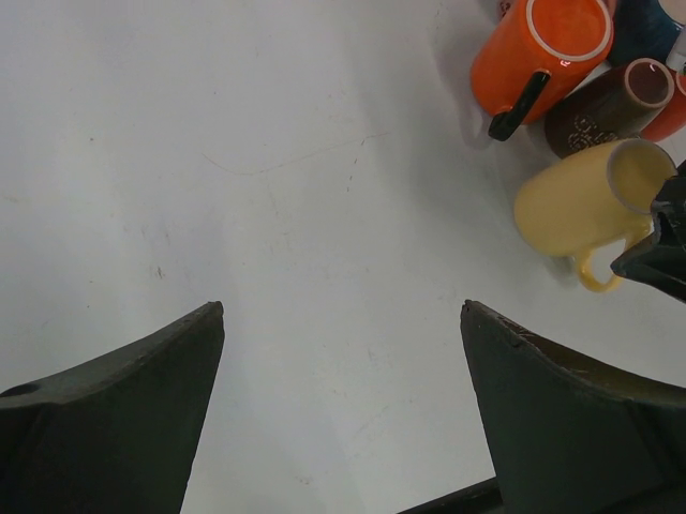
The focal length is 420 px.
### What distance lies between the yellow handle and the tips of the gripper?
29.3 centimeters

### Figure out the distance from the fingertips to the orange mug at pixel x=549, y=43.
29.0 centimeters

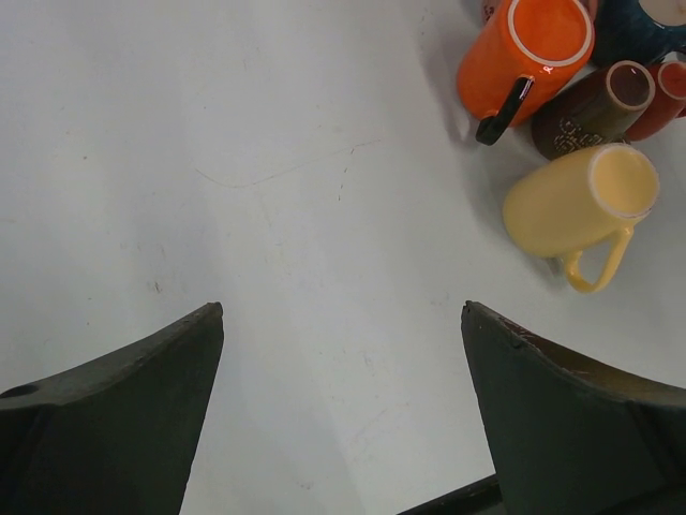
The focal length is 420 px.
### What distance lies between the orange mug at pixel x=534, y=43 and the tips of the gripper?
29.3 centimeters

### Figure out the distance from the fingertips to the yellow handle.
25.5 centimeters

